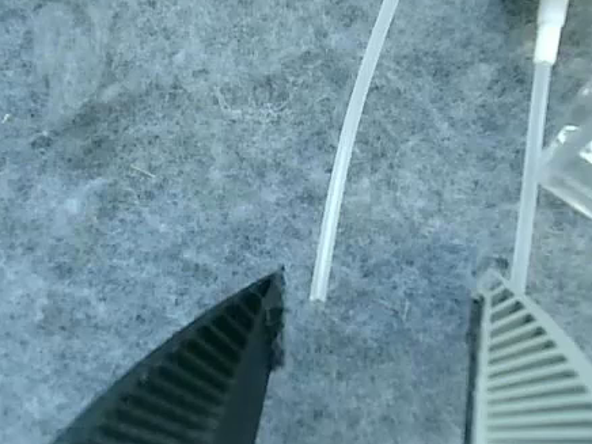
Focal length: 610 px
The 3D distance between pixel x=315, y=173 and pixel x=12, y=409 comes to 10.3 cm.
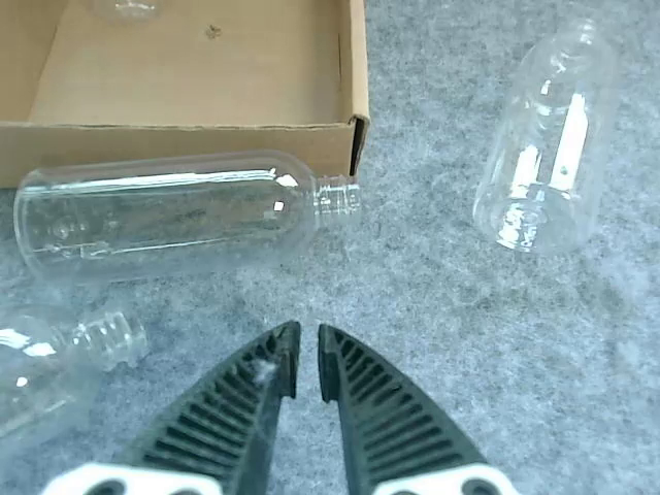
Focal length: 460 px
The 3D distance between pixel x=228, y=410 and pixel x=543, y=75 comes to 21.5 cm.
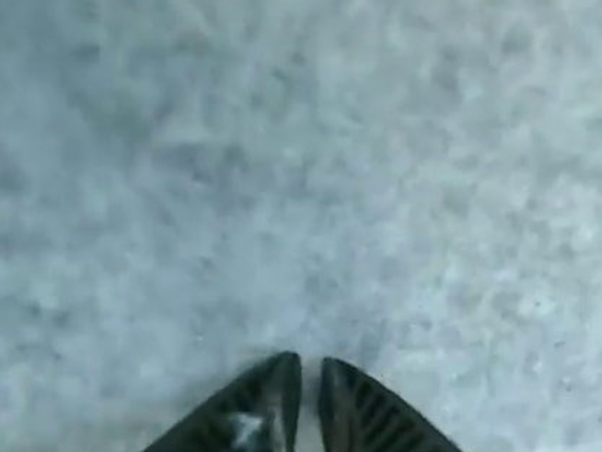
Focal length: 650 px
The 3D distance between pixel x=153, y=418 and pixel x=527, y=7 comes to 10.7 cm.
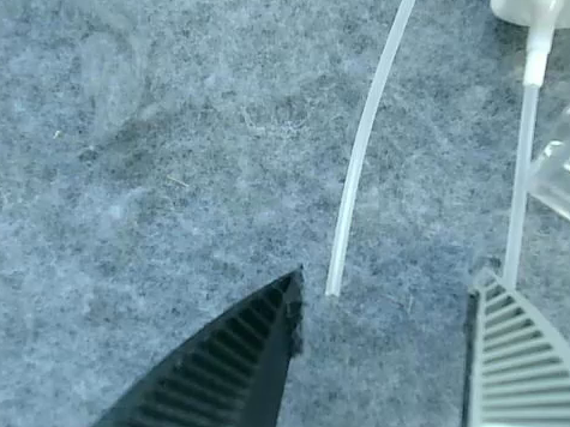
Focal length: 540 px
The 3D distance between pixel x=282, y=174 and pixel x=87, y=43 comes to 7.7 cm.
